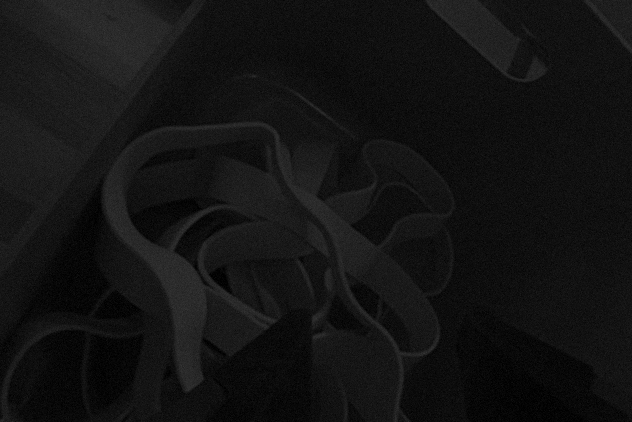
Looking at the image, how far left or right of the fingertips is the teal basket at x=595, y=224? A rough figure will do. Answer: Best guess: 0.10 m right.
